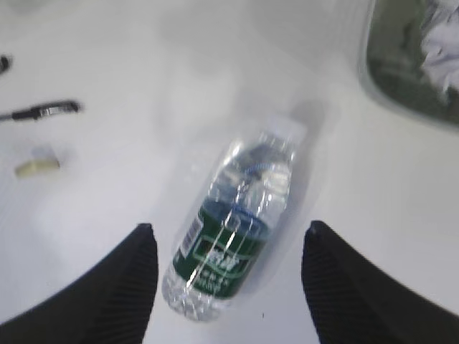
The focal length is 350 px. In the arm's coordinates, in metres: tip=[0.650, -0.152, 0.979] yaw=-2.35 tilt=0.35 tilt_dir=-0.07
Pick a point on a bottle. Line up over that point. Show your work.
Bottle: pixel (244, 204)
Where the gripper would land: (268, 161)
Gap right in the picture ≈ -0.015 m
Gap up in the picture ≈ -0.030 m
Picture right, in the arm's axes = (cos(yaw), sin(yaw)) = (cos(-2.35), sin(-2.35)) = (-0.703, -0.711)
Picture up, in the arm's axes = (-sin(yaw), cos(yaw)) = (0.711, -0.703)
Move = gap right × picture right + gap up × picture up = -0.015 × (-0.703, -0.711) + (-0.030) × (0.711, -0.703) = (-0.011, 0.032) m
New position = tip + move = (0.650, -0.152) + (-0.011, 0.032) = (0.639, -0.120) m
Length of the move = √((-0.011)² + 0.032²) = 0.034 m
Lined up to begin with (within 0.02 m)? 0.034 ≥ 0.02, so no
